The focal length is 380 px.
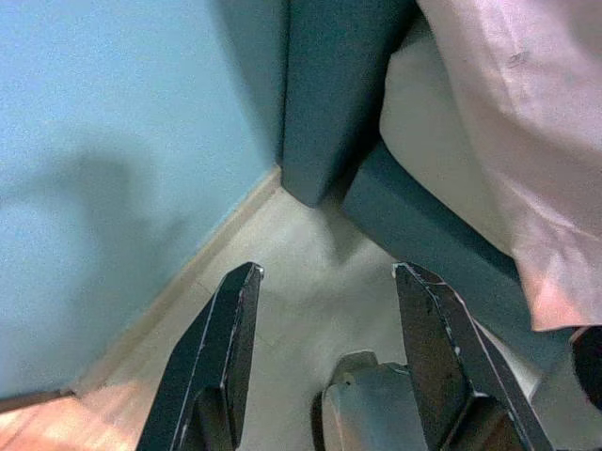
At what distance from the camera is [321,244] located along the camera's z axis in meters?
0.694

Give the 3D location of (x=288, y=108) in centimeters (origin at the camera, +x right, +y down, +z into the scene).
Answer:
(-1.9, -14.0, 46.5)

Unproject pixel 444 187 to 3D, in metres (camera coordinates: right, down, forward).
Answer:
(0.150, -0.039, 0.408)

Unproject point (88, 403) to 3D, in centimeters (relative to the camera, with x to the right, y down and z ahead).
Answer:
(-32.8, 27.4, 57.7)

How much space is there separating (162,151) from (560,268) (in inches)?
13.45

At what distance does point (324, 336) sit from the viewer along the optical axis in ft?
2.084

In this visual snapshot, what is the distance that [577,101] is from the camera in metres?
0.183

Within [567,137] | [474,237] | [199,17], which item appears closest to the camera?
[567,137]

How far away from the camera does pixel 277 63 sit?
1.355 ft

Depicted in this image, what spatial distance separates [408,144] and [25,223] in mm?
341

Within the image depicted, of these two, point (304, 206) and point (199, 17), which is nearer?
point (199, 17)

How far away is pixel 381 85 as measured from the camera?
0.389 m

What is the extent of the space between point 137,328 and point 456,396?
601 mm

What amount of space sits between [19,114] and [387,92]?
0.974 ft

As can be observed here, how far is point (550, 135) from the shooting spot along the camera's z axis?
8.32 inches

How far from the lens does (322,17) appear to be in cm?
31.1

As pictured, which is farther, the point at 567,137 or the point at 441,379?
the point at 567,137

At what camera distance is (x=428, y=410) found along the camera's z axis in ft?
0.271

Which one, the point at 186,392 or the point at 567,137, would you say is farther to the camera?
the point at 567,137

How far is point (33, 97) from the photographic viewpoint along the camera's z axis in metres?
0.211

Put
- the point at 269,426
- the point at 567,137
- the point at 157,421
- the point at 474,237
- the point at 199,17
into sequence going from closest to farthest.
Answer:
the point at 157,421 < the point at 567,137 < the point at 199,17 < the point at 474,237 < the point at 269,426

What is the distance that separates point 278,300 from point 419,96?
1.409 feet

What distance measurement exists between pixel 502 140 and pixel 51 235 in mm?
326
